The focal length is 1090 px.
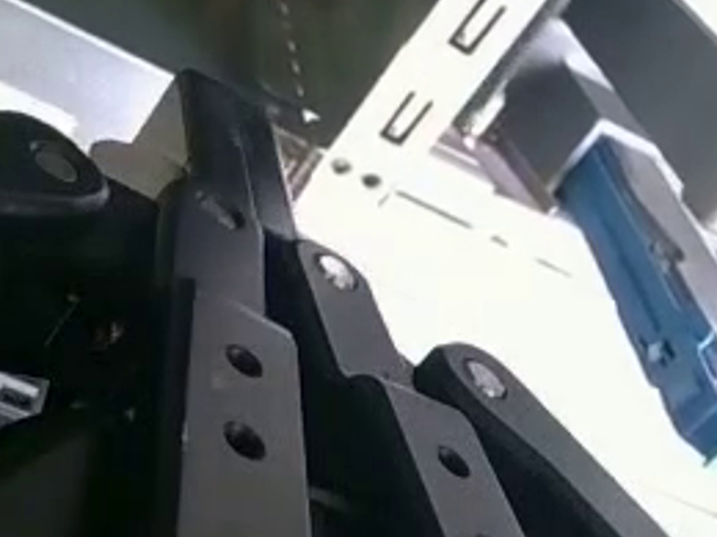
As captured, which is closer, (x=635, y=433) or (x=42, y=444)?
(x=42, y=444)

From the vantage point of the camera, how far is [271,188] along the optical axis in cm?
13.5

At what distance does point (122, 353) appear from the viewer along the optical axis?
0.338 ft

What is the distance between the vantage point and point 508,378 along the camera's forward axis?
12.3 centimetres

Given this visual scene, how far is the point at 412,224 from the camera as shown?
0.432m

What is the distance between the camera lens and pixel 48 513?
75 millimetres

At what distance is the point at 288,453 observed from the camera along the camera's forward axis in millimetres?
85

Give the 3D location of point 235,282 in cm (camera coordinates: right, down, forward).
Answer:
(-1.2, 0.1, 10.6)

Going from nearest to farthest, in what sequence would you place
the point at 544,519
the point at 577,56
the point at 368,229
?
the point at 544,519
the point at 368,229
the point at 577,56

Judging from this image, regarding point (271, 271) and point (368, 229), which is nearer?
point (271, 271)

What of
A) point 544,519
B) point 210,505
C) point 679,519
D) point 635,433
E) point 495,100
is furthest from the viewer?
point 679,519

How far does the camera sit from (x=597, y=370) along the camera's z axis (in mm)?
493

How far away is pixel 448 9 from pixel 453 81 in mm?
15

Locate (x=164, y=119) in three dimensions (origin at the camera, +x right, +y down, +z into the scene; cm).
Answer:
(-2.6, -2.0, 14.6)

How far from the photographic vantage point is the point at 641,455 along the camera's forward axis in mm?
529

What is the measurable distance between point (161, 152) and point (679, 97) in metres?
0.201

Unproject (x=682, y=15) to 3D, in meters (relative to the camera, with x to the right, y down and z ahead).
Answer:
(0.091, -0.073, 0.323)

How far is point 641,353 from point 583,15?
11.6 cm

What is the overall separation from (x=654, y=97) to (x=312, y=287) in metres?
0.223

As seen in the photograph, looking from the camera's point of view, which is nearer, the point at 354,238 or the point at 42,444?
the point at 42,444

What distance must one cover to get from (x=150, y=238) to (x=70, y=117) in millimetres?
117

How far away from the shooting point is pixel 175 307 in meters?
0.095
